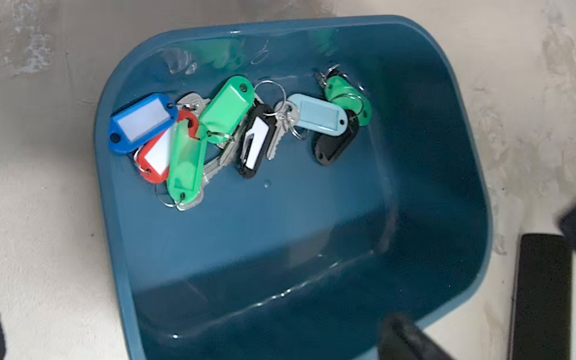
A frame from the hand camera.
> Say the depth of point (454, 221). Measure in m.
0.310 metres
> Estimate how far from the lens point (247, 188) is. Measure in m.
0.258 metres
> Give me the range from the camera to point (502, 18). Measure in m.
0.474 metres
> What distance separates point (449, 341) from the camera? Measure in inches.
14.5 inches
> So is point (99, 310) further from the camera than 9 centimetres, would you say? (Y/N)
Y
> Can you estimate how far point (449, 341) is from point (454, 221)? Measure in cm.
10.7 centimetres
